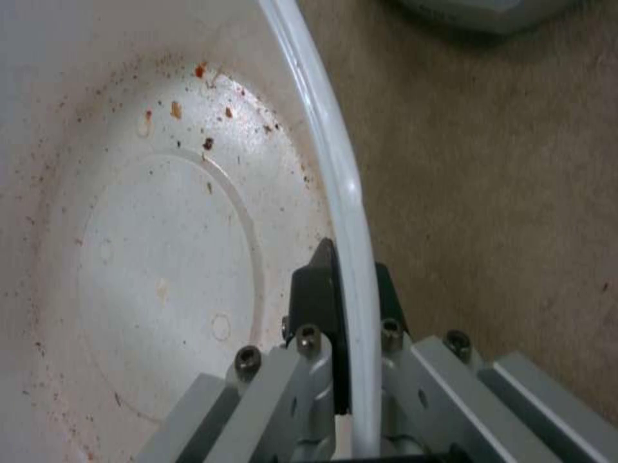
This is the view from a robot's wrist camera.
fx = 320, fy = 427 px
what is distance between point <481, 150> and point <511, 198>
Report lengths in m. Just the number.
0.089
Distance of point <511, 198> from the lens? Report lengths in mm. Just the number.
597
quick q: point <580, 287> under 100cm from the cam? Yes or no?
Yes.
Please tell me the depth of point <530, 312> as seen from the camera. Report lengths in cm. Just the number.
57.8
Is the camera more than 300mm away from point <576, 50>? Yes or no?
Yes.
